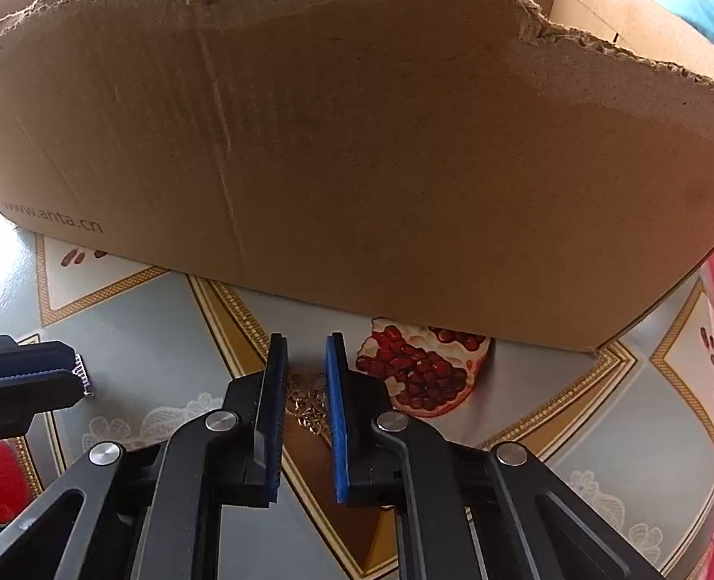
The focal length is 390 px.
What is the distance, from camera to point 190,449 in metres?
0.06

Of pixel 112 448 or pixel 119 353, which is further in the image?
pixel 119 353

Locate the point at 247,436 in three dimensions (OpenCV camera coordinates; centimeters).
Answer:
(-2.2, 3.1, 7.5)

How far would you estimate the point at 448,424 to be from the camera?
0.13 meters

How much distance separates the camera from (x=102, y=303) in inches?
5.48

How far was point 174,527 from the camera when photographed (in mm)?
46

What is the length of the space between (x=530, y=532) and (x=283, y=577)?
3.35 inches

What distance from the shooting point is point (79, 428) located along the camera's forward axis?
0.368ft

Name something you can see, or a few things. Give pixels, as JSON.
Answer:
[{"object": "tangled gold-coloured chain", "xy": [311, 404]}, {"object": "split pomegranate", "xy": [420, 366]}]

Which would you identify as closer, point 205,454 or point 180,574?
point 180,574

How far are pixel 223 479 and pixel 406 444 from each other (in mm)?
35

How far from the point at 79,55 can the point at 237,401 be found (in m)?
0.10

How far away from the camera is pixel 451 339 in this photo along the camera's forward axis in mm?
144

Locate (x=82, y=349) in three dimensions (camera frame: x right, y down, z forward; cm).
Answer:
(-11.1, 2.8, 12.8)

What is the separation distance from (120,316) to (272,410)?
3.82 inches

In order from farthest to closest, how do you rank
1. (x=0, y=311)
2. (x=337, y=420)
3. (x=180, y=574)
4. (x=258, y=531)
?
1. (x=0, y=311)
2. (x=258, y=531)
3. (x=337, y=420)
4. (x=180, y=574)

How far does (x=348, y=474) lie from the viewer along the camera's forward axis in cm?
6.8

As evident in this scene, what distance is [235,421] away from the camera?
0.07 metres
